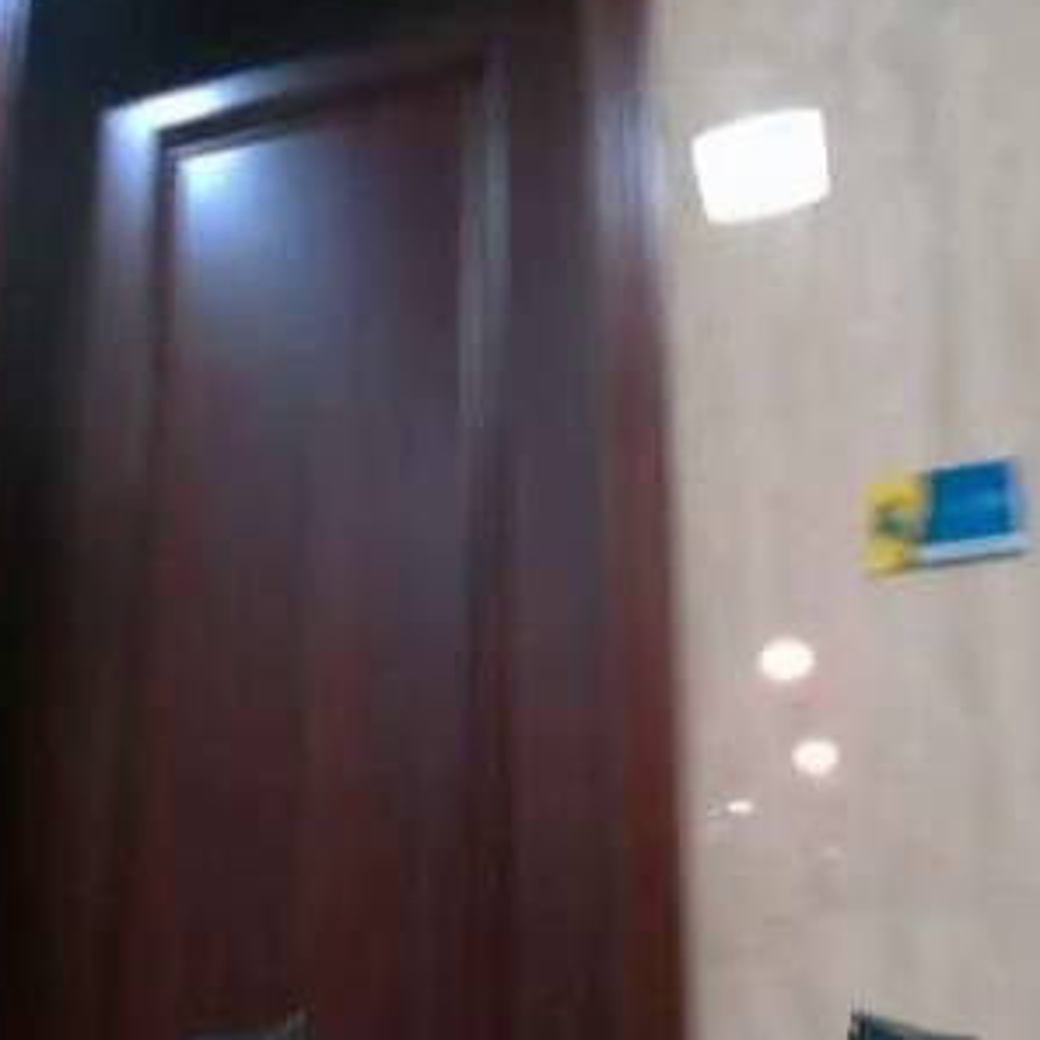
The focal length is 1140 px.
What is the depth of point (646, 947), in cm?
90.5
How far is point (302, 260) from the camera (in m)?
1.280
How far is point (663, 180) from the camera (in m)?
1.053
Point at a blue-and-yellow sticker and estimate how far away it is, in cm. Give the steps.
Location: (957, 512)
Opposite edges: (866, 529), (1021, 503)
Apparent span = √((1021 − 866)² + (529 − 503)²) = 157 px
Real span ≈ 12.2 cm
Depth = focal length × real span / apparent span = 1140 × 12.2 / 157 = 88.6 cm
